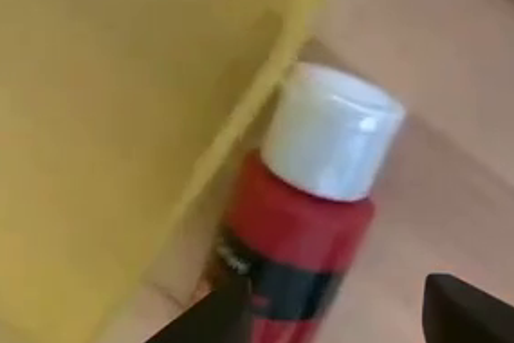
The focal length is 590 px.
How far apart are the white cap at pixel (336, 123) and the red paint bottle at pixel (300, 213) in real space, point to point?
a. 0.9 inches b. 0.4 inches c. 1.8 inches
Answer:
a.
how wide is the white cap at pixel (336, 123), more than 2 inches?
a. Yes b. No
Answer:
b.
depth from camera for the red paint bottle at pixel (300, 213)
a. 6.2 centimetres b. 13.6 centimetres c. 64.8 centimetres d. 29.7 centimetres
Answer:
b.
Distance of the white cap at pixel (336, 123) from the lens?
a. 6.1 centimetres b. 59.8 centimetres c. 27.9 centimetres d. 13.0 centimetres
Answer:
d.
